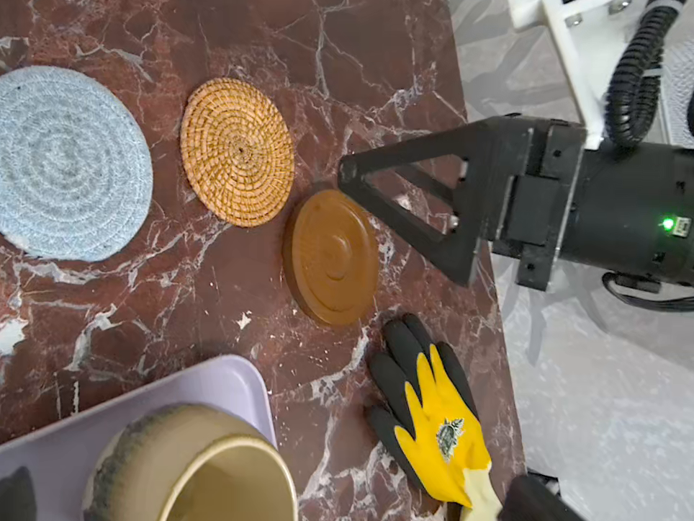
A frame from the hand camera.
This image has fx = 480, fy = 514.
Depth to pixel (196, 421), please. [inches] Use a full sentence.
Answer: The distance between the camera and pixel (196, 421) comes out to 9.3 inches.
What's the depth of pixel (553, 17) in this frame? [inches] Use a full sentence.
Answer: From the look of it, pixel (553, 17) is 8.7 inches from the camera.
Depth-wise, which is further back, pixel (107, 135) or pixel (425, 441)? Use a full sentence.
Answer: Looking at pixel (107, 135) and pixel (425, 441), the one further back is pixel (425, 441).
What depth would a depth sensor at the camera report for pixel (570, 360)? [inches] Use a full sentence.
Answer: Pixel (570, 360) is at a depth of 27.6 inches.
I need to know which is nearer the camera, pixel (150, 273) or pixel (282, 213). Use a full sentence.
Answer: From the camera's viewpoint, the closer of pixel (150, 273) and pixel (282, 213) is pixel (150, 273).
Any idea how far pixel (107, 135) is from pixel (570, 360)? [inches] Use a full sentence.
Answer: Going straight from pixel (107, 135) to pixel (570, 360) covers 25.0 inches.
